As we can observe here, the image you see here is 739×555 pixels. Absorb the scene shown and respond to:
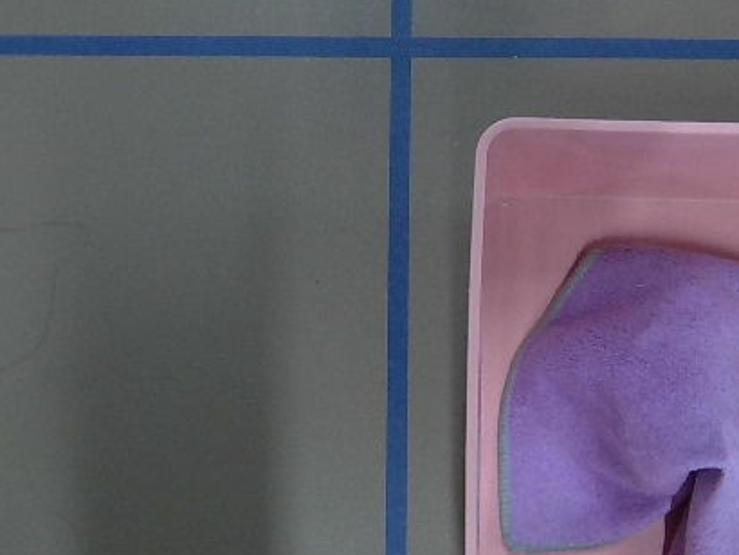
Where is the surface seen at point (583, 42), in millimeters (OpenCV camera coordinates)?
(107, -118, 416)

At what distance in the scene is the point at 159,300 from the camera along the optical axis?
1.359 ft

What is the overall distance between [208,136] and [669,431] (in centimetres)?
25.6

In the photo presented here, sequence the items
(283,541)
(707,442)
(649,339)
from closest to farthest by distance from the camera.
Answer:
(707,442) < (649,339) < (283,541)

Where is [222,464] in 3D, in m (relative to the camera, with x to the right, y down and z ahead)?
(-0.071, 0.091, 0.407)

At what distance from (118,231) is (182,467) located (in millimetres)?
120

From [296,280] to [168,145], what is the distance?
0.305 ft

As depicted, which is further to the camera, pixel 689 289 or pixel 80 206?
pixel 80 206

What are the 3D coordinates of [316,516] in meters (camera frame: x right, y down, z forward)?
(-0.026, 0.116, 0.403)

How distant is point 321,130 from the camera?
41.7 cm

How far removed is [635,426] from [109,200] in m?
0.270

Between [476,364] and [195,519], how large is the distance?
0.589 feet

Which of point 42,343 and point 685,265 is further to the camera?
point 42,343

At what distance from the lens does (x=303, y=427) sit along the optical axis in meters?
0.407

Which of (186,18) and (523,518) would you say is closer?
(523,518)

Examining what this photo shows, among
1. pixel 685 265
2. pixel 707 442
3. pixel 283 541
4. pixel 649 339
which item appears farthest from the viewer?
pixel 283 541

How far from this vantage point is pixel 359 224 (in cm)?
41.3

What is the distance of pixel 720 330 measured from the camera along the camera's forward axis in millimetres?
347

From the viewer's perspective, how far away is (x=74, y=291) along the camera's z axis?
41.6 cm

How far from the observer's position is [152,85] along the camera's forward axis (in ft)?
1.384

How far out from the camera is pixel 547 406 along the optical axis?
38.6cm

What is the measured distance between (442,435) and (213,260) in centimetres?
14.1

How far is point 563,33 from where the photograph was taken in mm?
416
